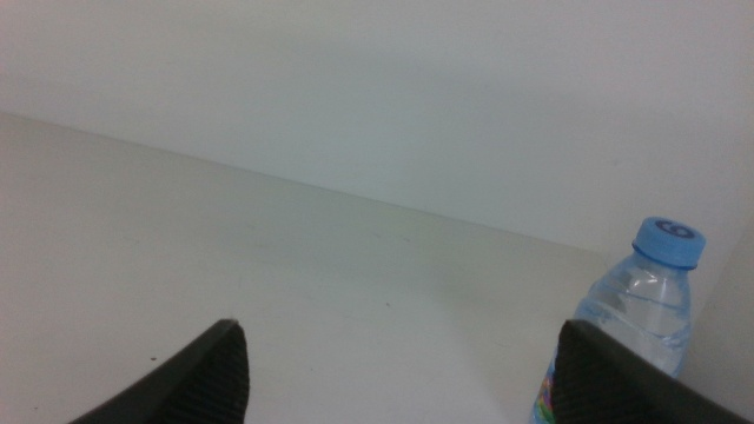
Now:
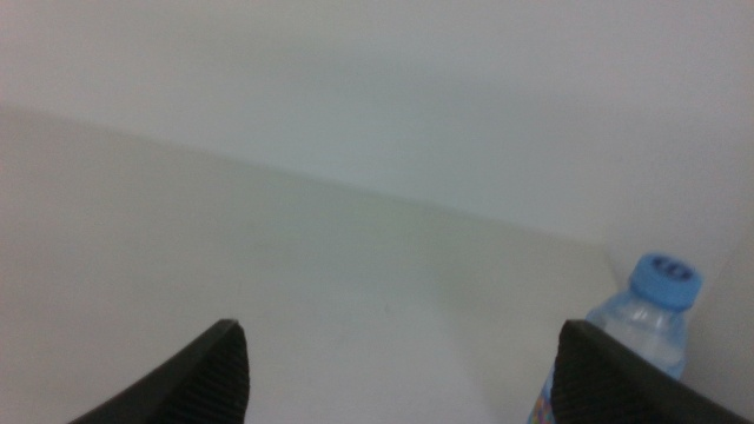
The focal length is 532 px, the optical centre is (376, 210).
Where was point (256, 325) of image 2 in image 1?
[256, 320]
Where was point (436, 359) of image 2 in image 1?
[438, 353]
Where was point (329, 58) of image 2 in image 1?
[327, 71]
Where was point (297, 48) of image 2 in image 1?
[296, 62]
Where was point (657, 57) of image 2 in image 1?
[644, 67]
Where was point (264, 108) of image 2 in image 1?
[262, 121]
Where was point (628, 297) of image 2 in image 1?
[633, 261]
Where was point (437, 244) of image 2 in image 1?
[434, 250]
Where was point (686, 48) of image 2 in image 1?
[670, 59]
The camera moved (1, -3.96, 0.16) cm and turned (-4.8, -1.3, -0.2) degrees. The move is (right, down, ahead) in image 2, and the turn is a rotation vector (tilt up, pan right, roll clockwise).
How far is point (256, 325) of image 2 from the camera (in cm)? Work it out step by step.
Same point in image 1: (256, 320)
Lens distortion: small
Without the rotation = (256, 320) rotated by (4.8, 1.3, 0.2) degrees = (270, 273)
Disparity in y = 273 − 325 = -52 px
Pixels from centre = 273 − 210 = 63 px
Depth = (focal length × move down − pixels from centre × move ahead) ÷ disparity = (532 × (-3.96) − 63 × 0.16) ÷ (-52) = (-2106.72 − 10.08) ÷ (-52) = -2116.8 ÷ (-52) = 40.7 cm
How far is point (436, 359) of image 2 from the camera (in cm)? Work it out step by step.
Same point in image 1: (438, 353)
Lens distortion: small
Without the rotation = (438, 353) rotated by (4.8, 1.3, 0.2) degrees = (449, 307)
Disparity in y = 307 − 359 = -52 px
Pixels from centre = 307 − 210 = 97 px
Depth = (focal length × move down − pixels from centre × move ahead) ÷ disparity = (532 × (-3.96) − 97 × 0.16) ÷ (-52) = (-2106.72 − 15.52) ÷ (-52) = -2122.24 ÷ (-52) = 40.8 cm
